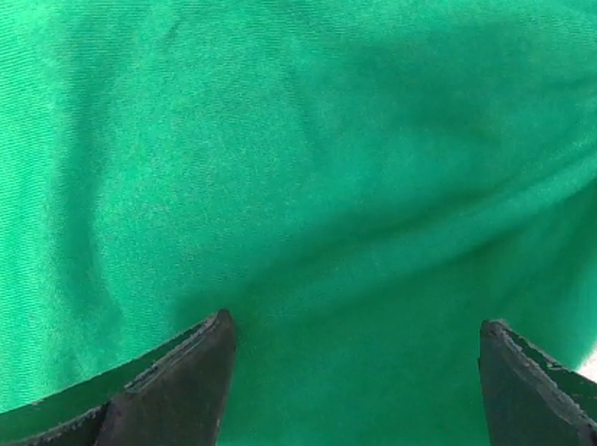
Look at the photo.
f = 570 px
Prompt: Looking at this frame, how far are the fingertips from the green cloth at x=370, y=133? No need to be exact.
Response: 5 cm

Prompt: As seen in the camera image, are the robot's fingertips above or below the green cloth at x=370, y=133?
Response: below

